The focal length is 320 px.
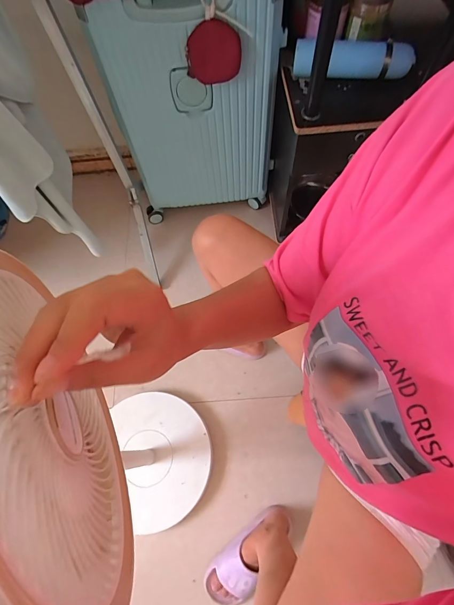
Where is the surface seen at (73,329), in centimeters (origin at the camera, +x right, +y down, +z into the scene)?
(-7.5, 1.3, 15.5)

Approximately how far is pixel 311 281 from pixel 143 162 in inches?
31.29

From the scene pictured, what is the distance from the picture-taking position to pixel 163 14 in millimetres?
637

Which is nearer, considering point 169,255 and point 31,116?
point 31,116

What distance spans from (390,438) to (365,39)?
83.9 cm

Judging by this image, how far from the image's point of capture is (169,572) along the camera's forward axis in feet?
2.518

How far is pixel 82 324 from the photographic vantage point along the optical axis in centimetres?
15.4

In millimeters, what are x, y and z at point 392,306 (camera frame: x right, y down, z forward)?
(116, 3, 223)

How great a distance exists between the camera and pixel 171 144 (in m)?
0.902

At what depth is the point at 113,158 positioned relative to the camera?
878 millimetres

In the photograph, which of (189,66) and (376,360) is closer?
(376,360)

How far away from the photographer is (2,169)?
2.065ft

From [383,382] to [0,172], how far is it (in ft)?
2.489

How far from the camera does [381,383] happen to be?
0.784ft

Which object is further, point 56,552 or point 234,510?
point 234,510

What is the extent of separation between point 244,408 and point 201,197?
71.9cm

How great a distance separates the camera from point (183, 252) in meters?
1.211

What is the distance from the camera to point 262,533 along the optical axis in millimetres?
698

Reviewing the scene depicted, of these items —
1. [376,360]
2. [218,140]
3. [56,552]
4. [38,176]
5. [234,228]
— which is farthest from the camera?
[218,140]

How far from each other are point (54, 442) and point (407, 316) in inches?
9.53

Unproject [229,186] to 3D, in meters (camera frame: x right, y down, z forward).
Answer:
(0.010, -0.400, 1.101)

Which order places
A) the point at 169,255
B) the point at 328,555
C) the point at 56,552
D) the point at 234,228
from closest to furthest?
the point at 56,552 → the point at 328,555 → the point at 234,228 → the point at 169,255

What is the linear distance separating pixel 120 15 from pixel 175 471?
40.53 inches
